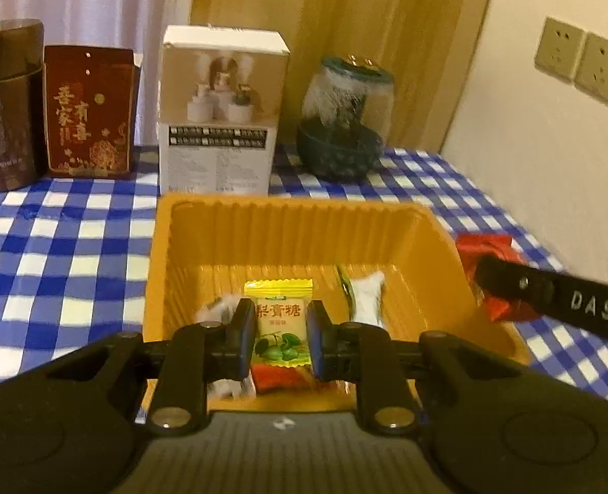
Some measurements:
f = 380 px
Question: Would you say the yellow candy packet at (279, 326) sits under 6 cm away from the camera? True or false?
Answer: False.

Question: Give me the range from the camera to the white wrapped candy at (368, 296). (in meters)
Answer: 0.336

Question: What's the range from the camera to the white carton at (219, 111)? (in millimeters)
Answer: 386

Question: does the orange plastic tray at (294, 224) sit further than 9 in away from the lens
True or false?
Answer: True.

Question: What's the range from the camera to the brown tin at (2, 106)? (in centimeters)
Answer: 30.0

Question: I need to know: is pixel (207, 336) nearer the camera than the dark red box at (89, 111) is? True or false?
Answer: True.

